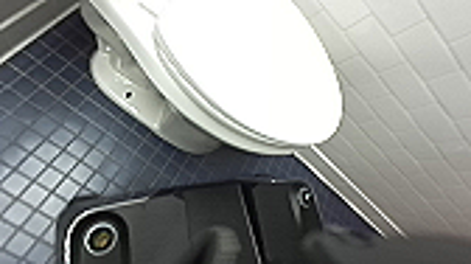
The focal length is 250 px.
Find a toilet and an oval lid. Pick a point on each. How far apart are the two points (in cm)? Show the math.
Toilet: pixel (214, 66), depth ~ 44.1 cm
Oval lid: pixel (242, 43), depth ~ 48.7 cm
Gap in the image plane ~ 7.7 cm
Depth gap = 48.7 - 44.1 = 4.6 cm
Straight-line distance = sqrt(gap in the image plane**2 + depth gap**2) = sqrt(7.7**2 + 4.6**2) = 9.0 cm
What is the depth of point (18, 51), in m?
0.701
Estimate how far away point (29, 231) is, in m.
0.640
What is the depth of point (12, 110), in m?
0.670
